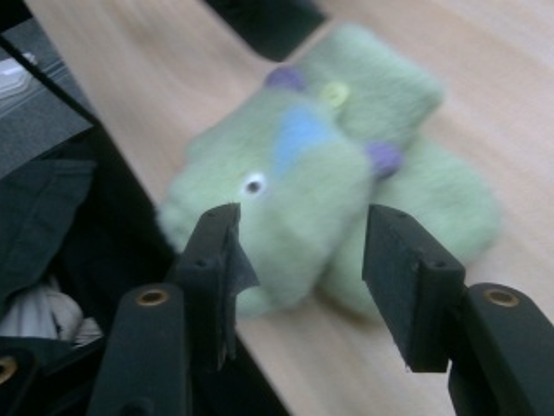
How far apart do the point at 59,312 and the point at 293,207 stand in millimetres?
215

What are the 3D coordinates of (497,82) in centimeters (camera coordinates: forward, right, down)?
(18.3, 10.6, -6.1)

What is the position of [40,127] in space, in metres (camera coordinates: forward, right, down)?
(1.096, -0.704, -0.240)

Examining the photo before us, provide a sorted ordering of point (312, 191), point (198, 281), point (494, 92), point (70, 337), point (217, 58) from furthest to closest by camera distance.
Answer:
point (70, 337)
point (217, 58)
point (494, 92)
point (312, 191)
point (198, 281)

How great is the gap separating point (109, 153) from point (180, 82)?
10.9 centimetres

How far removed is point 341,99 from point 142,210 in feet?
0.611

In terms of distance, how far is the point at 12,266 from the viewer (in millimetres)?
256

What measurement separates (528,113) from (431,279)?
150 millimetres

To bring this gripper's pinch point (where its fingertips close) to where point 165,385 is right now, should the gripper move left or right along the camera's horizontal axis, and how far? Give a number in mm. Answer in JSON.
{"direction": "left", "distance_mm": 21}

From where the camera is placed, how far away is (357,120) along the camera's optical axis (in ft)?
0.455

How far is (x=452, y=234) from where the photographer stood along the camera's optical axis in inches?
5.34

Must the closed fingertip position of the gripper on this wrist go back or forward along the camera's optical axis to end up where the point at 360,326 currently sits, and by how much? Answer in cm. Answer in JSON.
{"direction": "forward", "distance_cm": 3.0}

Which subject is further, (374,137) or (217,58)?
(217,58)

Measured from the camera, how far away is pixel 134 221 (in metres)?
0.272

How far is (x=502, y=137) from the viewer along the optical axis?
0.170 meters

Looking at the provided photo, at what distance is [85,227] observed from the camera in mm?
273

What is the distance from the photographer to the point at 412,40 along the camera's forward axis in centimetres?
20.3

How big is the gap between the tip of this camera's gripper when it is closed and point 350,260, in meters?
0.030

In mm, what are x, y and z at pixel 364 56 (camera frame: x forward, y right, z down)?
(141, 33, -57)

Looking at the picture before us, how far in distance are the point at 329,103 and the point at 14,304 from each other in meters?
0.242

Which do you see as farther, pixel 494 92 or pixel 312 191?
pixel 494 92

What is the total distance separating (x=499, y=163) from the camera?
16.4 centimetres

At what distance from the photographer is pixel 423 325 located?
6.8cm

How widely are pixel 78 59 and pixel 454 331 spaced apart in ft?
0.854

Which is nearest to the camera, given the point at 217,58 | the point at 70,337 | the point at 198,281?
the point at 198,281

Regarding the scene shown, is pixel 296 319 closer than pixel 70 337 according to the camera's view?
Yes

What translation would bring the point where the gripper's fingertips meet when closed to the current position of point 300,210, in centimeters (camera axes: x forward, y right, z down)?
(1.1, 0.2, -0.6)
